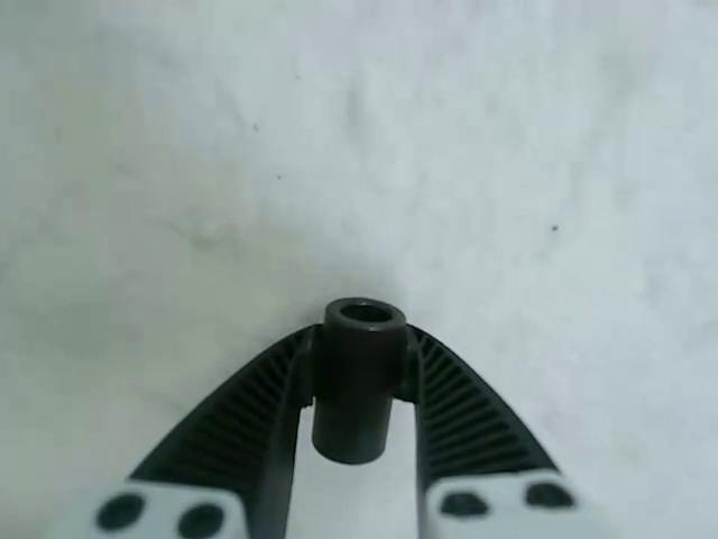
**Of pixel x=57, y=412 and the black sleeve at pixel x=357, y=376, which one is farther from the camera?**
pixel x=57, y=412

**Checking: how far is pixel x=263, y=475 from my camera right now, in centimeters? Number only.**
8.2

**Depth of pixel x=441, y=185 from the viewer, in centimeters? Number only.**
11.9

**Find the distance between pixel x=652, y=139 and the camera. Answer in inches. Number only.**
4.6

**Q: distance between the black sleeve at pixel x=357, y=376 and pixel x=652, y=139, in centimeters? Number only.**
8.6

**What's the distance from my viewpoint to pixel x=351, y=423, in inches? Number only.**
4.5

